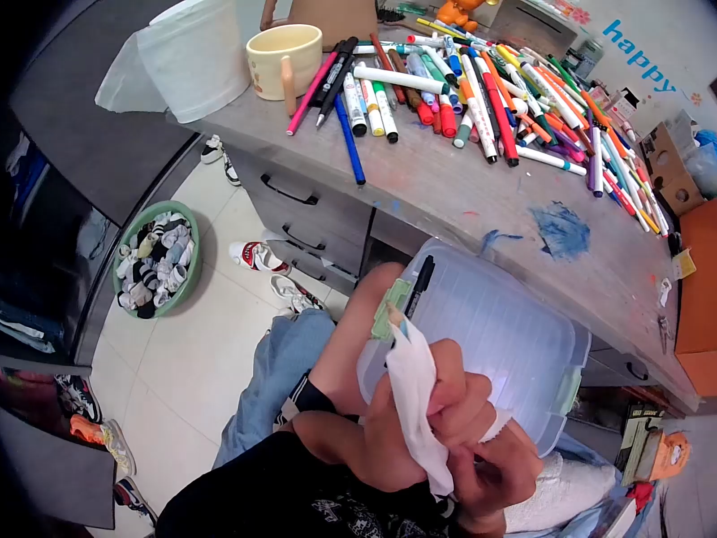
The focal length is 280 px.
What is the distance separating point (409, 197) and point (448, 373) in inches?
6.72

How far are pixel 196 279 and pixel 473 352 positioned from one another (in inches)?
43.53

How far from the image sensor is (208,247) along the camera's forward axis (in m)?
1.037

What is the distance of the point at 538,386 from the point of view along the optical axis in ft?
0.935

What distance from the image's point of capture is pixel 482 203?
0.253m

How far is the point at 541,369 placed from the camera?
29.3cm

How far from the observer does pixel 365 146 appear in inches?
10.40

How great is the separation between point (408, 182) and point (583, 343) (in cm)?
35.2

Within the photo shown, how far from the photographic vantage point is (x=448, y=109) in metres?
0.278

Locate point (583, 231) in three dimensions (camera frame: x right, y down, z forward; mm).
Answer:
(276, -51, 257)

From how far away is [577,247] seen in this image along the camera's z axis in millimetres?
248

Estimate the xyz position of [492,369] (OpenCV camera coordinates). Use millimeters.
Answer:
(159, 122, 288)

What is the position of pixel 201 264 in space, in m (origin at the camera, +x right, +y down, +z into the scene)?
(-0.661, -0.023, 1.023)

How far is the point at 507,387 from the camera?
0.283m

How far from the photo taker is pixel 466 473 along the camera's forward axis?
146 millimetres
